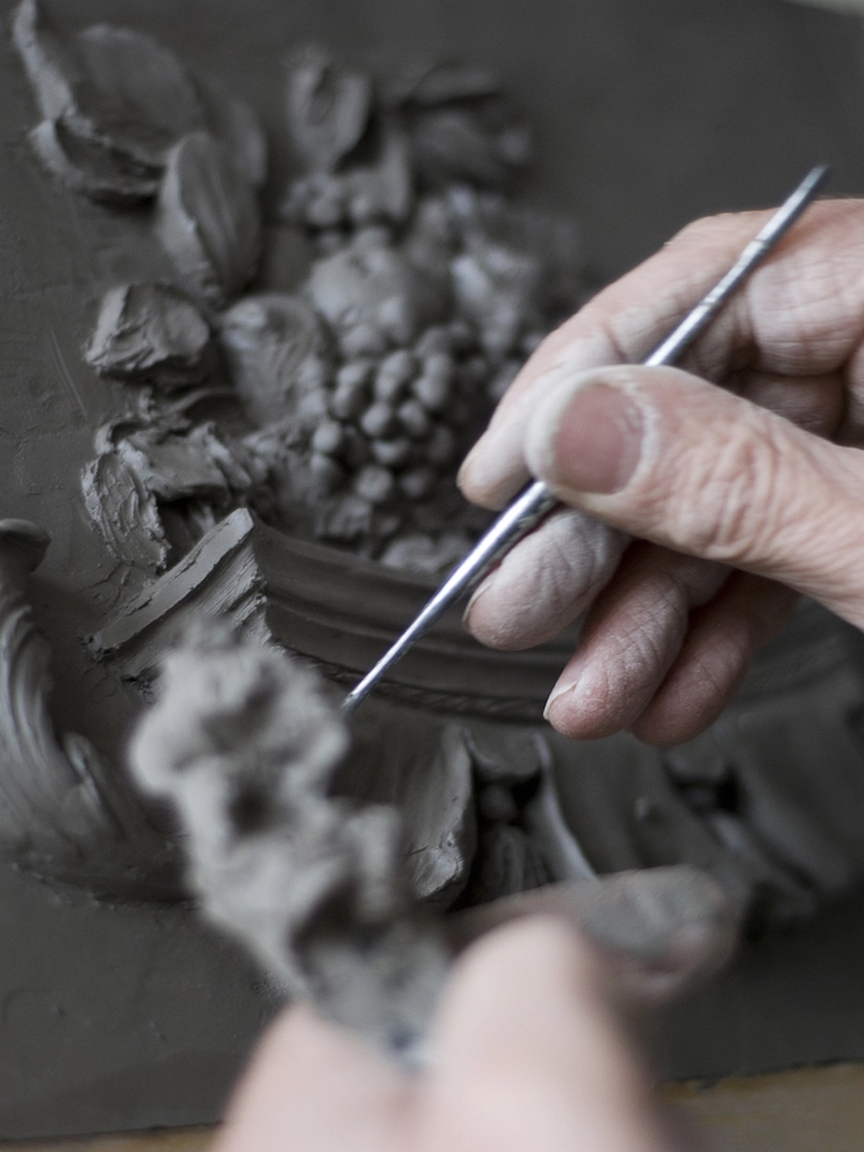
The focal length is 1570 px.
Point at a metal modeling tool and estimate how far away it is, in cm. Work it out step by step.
Position in the image: (538, 491)
Opposite edges: (346, 711), (825, 165)
Apparent size = sqrt((825 - 346)**2 + (711 - 165)**2) = 726 px
True size ~ 11.0 cm
Depth = focal length * true size / apparent size = 1570 * 11.0 / 726 = 23.8 cm
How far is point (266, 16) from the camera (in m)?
0.32
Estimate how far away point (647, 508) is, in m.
0.22
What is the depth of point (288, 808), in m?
0.17
